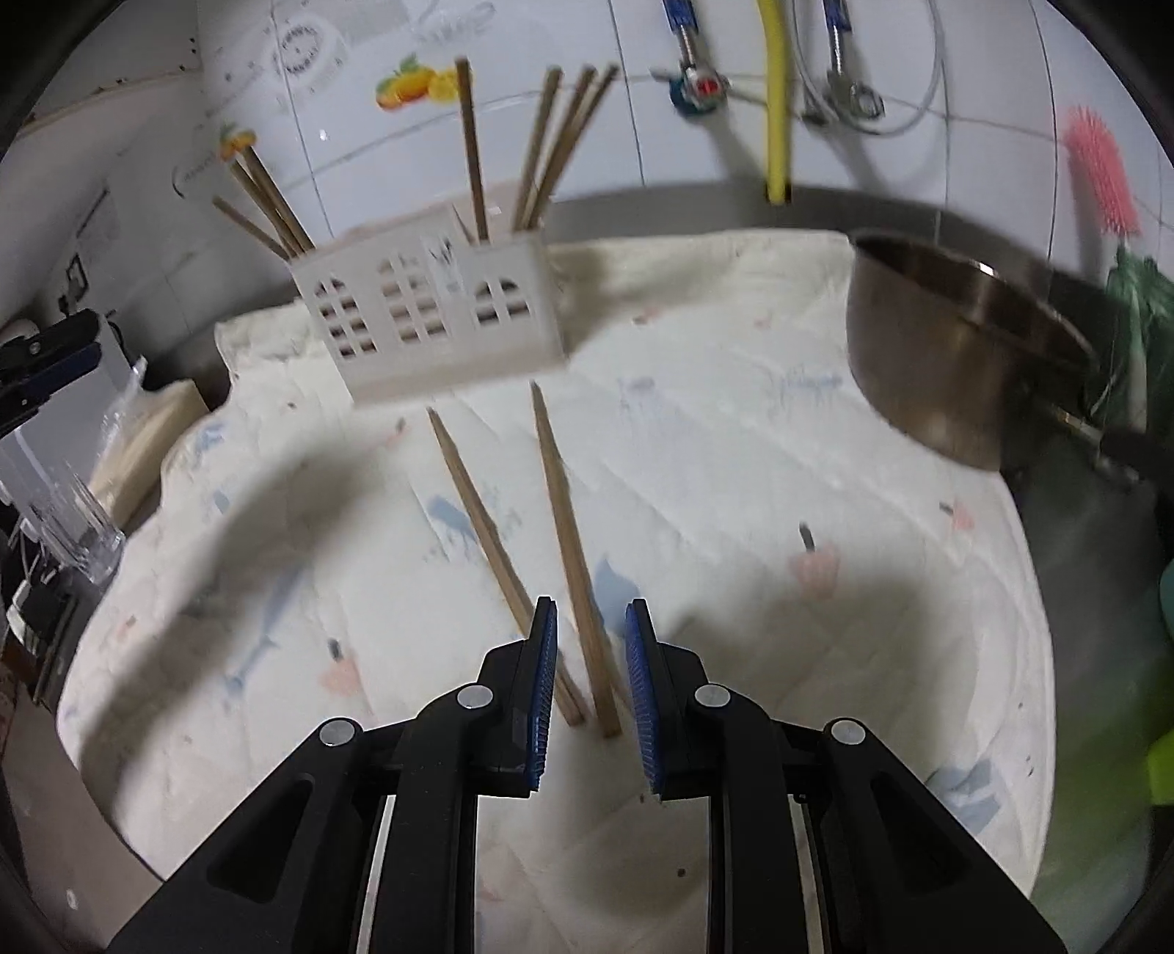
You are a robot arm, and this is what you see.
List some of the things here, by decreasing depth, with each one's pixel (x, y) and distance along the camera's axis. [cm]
1. white plastic basket: [402, 307]; 28.3 cm
2. wooden chopstick: [538, 135]; 18.6 cm
3. wooden chopstick: [577, 119]; 18.5 cm
4. wooden chopstick: [592, 637]; 16.8 cm
5. wooden chopstick: [570, 701]; 15.3 cm

